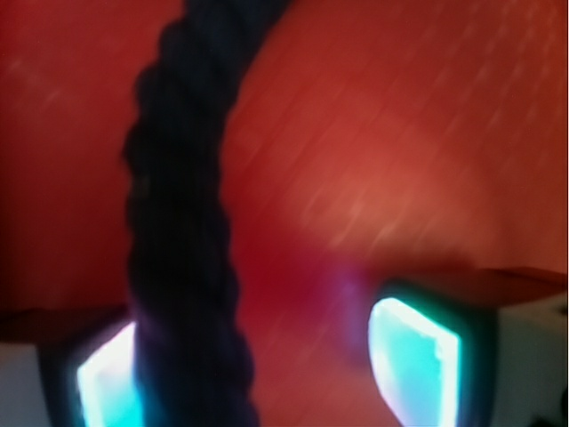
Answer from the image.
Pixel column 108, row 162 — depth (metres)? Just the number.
0.065
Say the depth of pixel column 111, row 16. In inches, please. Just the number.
2.6
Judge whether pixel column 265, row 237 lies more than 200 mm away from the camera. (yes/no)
No
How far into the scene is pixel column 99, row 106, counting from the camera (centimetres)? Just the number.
6.5
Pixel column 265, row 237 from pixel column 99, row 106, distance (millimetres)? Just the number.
49
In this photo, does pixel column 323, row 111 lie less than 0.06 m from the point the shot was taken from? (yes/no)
No
